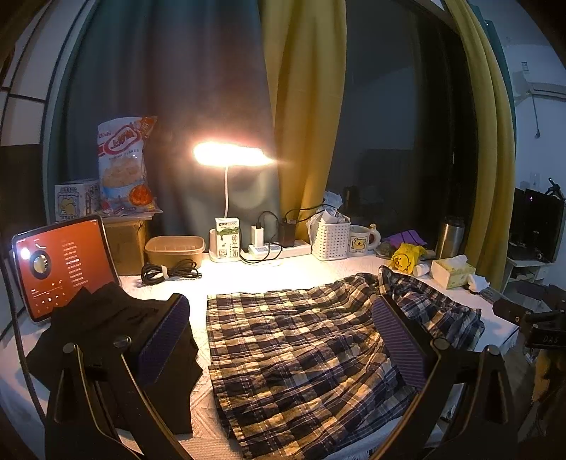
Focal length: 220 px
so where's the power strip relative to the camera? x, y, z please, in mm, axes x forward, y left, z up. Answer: (670, -63, -46)
